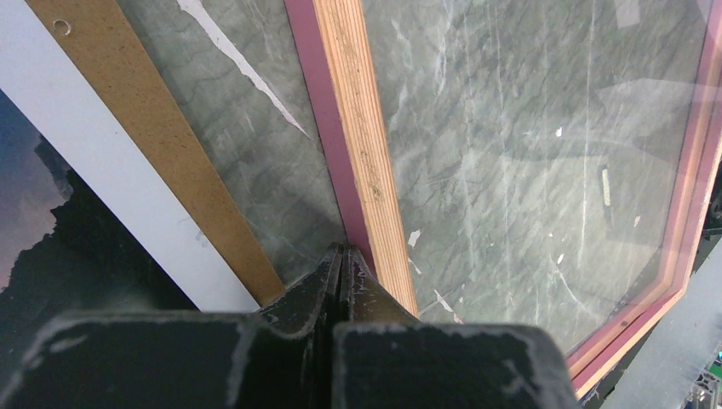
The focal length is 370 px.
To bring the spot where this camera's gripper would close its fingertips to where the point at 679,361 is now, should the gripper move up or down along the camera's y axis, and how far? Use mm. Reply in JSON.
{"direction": "down", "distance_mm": 208}

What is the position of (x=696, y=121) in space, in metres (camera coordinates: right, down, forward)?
(0.285, -0.072, 0.308)

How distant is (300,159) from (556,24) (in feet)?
0.493

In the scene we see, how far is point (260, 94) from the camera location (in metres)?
0.119

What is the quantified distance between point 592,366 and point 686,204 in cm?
17.4

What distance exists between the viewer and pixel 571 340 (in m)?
0.309

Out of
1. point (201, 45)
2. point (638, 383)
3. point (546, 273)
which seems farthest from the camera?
point (638, 383)

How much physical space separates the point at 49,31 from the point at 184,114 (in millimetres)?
34

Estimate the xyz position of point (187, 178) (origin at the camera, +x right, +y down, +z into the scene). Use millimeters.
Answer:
(-52, -9, 110)

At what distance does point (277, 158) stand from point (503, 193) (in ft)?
0.426

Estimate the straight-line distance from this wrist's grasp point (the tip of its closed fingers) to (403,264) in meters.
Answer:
0.027

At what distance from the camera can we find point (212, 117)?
114mm

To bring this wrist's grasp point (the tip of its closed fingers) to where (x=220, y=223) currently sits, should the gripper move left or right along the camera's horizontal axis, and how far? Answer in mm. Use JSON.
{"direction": "left", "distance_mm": 39}

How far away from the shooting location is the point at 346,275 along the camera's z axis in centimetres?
10.6

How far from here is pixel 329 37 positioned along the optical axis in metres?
0.111

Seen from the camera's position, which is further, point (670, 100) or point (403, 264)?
point (670, 100)

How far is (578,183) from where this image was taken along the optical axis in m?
0.239

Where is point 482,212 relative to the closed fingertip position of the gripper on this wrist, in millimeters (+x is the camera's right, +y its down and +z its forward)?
(71, -14, 47)

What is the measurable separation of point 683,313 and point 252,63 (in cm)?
59.6

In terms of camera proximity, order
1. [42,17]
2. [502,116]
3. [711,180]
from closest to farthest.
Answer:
[42,17]
[502,116]
[711,180]

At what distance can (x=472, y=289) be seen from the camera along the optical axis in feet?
0.699

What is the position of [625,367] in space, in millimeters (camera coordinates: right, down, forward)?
(291, 176, 398)

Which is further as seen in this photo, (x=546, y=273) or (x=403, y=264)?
(x=546, y=273)

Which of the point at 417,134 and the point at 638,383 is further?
the point at 638,383

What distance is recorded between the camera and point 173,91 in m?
0.106

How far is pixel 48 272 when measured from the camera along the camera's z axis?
99 millimetres

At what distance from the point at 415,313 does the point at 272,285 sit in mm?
78
